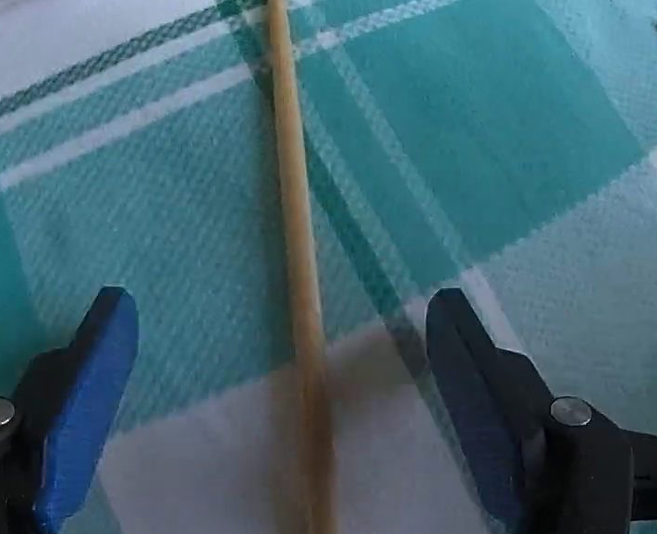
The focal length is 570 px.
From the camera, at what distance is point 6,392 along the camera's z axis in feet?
0.40

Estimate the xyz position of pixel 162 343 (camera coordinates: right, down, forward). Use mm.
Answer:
(-38, 19, 129)

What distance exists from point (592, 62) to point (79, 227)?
0.16 meters

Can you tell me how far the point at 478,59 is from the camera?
154 mm

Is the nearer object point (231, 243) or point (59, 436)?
point (59, 436)

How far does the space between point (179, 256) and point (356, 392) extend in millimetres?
53

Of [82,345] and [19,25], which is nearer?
[82,345]

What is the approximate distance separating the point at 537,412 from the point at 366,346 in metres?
0.05

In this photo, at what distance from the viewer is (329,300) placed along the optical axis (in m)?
0.13

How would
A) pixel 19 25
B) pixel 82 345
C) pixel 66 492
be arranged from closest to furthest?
pixel 66 492, pixel 82 345, pixel 19 25

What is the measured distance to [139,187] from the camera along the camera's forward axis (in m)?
0.14

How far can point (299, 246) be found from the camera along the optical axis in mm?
135

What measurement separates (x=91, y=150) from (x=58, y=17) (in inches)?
1.96

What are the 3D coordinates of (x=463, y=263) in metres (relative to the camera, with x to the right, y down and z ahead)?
(0.033, 0.000, 0.138)

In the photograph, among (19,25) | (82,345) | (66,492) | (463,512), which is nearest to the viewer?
(66,492)

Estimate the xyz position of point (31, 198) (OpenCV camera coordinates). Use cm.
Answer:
(-7.7, -1.6, 13.5)

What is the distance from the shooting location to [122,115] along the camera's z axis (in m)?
0.14

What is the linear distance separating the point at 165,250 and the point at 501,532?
0.349 feet

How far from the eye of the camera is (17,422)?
0.08 m

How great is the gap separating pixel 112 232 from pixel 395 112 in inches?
3.14

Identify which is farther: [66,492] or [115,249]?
[115,249]

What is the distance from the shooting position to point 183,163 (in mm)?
140

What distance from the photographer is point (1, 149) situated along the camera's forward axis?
0.14 meters
